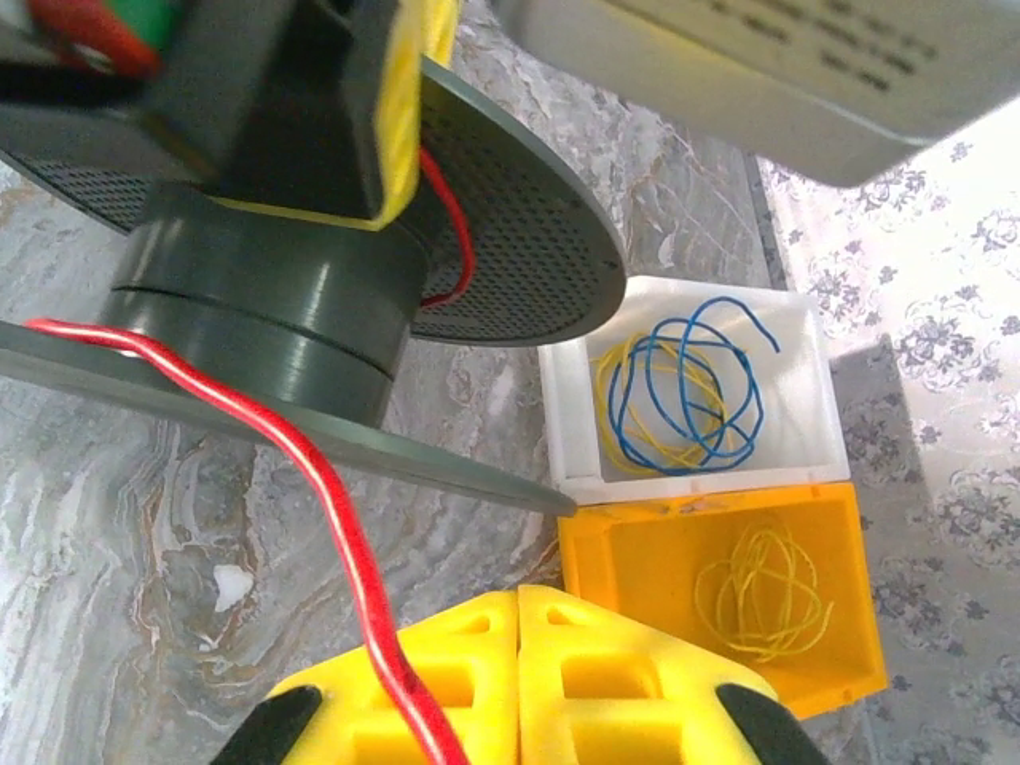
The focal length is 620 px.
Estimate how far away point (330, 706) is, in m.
0.06
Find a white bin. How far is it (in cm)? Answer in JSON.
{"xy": [799, 447], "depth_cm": 40.0}
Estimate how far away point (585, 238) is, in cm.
15.0
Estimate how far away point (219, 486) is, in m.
0.31
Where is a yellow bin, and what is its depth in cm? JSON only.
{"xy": [635, 557], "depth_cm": 39.1}
